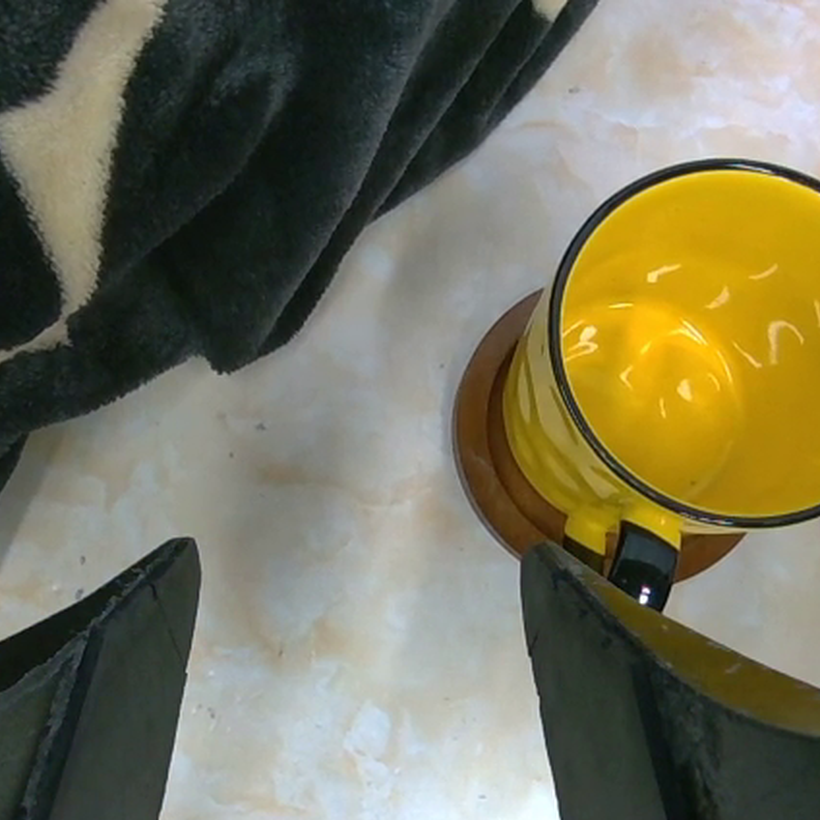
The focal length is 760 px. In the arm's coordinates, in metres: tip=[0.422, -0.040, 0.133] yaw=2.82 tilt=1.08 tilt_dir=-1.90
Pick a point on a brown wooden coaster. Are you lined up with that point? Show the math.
Brown wooden coaster: at (515, 513)
Where the gripper would land if lowered straight down: (365, 589)
Gap right in the image ~ 0.050 m
Gap up in the image ~ 0.024 m
Image right, in the arm's axes = (cos(yaw), sin(yaw)) = (cos(2.82), sin(2.82)) = (-0.949, 0.316)
Image up, in the arm's axes = (-sin(yaw), cos(yaw)) = (-0.316, -0.949)
Move = gap right * image right + gap up * image up = 0.050 * (-0.949, 0.316) + 0.024 * (-0.316, -0.949) = (-0.055, -0.007) m
Goal = tip + move = (0.422, -0.040) + (-0.055, -0.007) = (0.367, -0.047) m
Distance to move = sqrt((-0.055)**2 + (-0.007)**2) = 0.055 m
Lined up (within 0.02 m)? 0.055 >= 0.02, so no
